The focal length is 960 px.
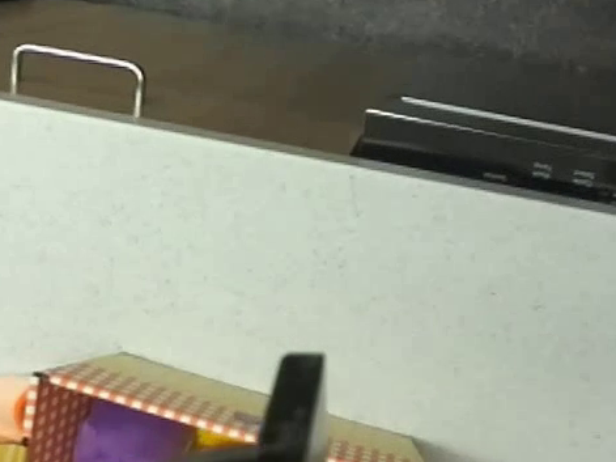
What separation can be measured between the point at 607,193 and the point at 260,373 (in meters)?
0.285

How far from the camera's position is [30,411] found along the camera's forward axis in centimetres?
63.6

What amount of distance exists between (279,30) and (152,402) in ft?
3.280

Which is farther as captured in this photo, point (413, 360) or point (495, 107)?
point (495, 107)

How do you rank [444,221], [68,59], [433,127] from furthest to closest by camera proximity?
[68,59], [433,127], [444,221]

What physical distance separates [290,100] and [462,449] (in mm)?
375

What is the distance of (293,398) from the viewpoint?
13.8 cm

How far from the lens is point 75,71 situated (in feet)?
2.634

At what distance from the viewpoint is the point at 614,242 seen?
2.067 ft

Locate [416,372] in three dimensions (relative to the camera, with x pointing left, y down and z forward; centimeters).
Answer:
(-7.8, 10.2, 68.2)

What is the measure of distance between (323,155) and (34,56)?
11.52 inches

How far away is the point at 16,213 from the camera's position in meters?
0.698

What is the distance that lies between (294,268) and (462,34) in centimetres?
90.1

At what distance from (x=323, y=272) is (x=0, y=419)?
11.02 inches

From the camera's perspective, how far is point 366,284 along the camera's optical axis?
0.670 metres

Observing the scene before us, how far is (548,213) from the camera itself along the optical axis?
0.633 m

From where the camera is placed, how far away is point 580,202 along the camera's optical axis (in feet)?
2.098

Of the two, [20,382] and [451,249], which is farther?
[20,382]

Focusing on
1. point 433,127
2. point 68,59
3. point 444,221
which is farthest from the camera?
point 68,59

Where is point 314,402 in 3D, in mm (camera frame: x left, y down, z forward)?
(-1, 25, 138)

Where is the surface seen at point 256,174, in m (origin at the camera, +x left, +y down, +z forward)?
(0.034, -0.038, 0.661)

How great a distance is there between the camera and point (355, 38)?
4.943 feet
